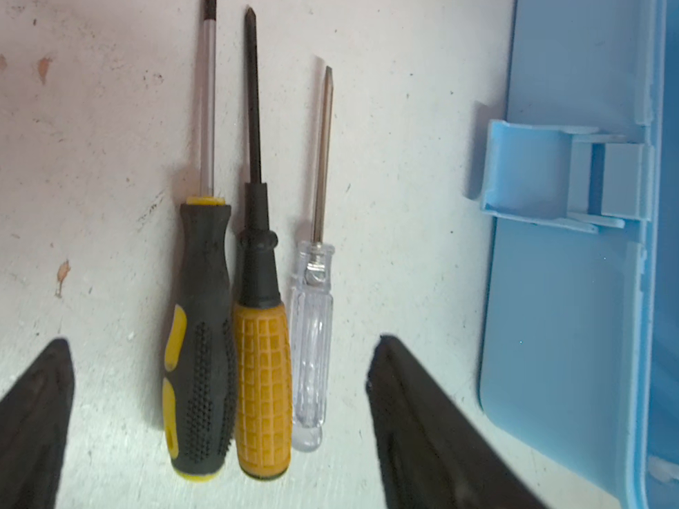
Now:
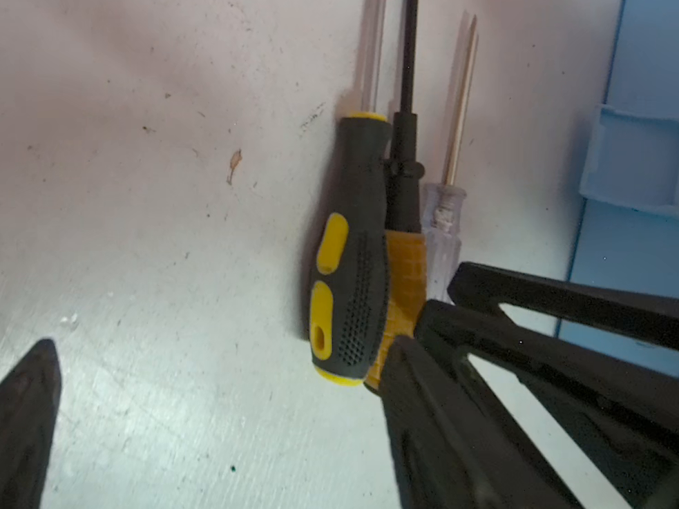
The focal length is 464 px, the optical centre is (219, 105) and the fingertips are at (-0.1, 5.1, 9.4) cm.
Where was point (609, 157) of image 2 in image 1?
[506, 172]
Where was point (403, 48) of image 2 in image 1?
[248, 116]
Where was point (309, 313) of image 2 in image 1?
[162, 409]
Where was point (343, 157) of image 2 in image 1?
[184, 243]
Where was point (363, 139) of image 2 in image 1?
[196, 228]
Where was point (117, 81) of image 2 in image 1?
out of view
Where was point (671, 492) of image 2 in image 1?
out of view
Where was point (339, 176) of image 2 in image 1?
[183, 263]
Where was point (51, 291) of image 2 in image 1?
out of view
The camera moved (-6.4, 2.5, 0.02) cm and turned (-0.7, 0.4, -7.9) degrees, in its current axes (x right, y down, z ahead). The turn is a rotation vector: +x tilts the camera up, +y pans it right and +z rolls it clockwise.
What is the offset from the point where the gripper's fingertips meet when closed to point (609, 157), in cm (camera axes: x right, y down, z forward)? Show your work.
Same point in image 1: (506, 172)
Lens distortion: small
Corrected for the turn = (506, 172) rotated by (0.7, -0.4, 7.9) degrees = (489, 204)
Disparity in x = 489 - 609 = -120 px
Pixels from centre = 489 - 219 = 270 px
Depth = (focal length × move right - pixels from centre × move ahead) / disparity = (464 × (-6.4) - 270 × 0.02) / (-120) = (-2969.6 - 5.4) / (-120) = -2975 / (-120) = 24.8 cm
Right of the camera ≈ 20.9 cm
Down from the camera ≈ 2.6 cm
Offset = (right, down, depth) - fingertips = (20.9, 2.6, 24.8) - (-0.1, 5.1, 9.4) = (21.0, -2.5, 15.4) cm
If I closed now, would that point be between the fingertips? no
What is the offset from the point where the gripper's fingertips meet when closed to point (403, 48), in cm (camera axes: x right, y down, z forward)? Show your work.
Same point in image 1: (248, 116)
Lens distortion: small
Corrected for the turn = (248, 116) rotated by (0.7, -0.4, 7.9) degrees = (243, 114)
Disparity in x = 243 - 403 = -160 px
Pixels from centre = 243 - 219 = 24 px
Depth = (focal length × move right - pixels from centre × move ahead) / disparity = (464 × (-6.4) - 24 × 0.02) / (-160) = (-2969.6 - 0.48) / (-160) = -2970.08 / (-160) = 18.6 cm
Right of the camera ≈ 7.4 cm
Down from the camera ≈ -2.1 cm
Offset = (right, down, depth) - fingertips = (7.4, -2.1, 18.6) - (-0.1, 5.1, 9.4) = (7.5, -7.2, 9.2) cm
If I closed now, would that point be between the fingertips? no
